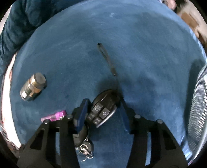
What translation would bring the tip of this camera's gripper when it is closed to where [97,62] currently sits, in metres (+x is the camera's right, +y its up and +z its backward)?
(-0.009, 0.072, -0.007)

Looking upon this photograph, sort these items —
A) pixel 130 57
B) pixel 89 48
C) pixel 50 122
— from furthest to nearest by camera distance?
1. pixel 89 48
2. pixel 130 57
3. pixel 50 122

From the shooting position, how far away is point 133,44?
132 millimetres

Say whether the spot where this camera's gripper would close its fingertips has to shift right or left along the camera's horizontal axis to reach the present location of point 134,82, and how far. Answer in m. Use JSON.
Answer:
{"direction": "right", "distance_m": 0.049}

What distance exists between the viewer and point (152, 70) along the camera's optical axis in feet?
0.365

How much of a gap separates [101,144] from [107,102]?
74mm

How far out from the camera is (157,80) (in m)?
0.105

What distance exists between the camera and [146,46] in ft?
0.410

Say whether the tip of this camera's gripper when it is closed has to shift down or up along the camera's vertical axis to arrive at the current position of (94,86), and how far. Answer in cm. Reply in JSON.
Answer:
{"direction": "up", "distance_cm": 3.1}

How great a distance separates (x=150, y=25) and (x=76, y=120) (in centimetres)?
24.7

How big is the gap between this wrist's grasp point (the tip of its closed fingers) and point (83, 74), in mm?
61

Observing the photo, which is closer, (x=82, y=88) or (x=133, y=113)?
(x=133, y=113)

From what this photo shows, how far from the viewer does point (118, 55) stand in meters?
0.131

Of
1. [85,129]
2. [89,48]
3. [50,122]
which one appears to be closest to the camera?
[50,122]

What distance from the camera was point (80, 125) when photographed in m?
0.071

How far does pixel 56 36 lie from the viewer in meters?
0.195

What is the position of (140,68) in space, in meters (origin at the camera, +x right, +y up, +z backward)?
(0.061, 0.023, -0.117)

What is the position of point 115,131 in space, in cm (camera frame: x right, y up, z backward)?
(2.0, -7.3, -10.2)

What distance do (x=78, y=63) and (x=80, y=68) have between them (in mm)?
12

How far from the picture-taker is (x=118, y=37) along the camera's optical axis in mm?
143

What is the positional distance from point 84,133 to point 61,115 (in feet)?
0.166

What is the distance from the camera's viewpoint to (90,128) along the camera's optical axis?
0.363ft

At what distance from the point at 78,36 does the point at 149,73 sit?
179mm

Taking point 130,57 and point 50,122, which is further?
point 130,57

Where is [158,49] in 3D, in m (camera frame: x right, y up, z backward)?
(0.109, 0.064, -0.118)

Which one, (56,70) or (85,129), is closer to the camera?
(85,129)

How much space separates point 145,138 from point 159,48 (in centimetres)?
15.4
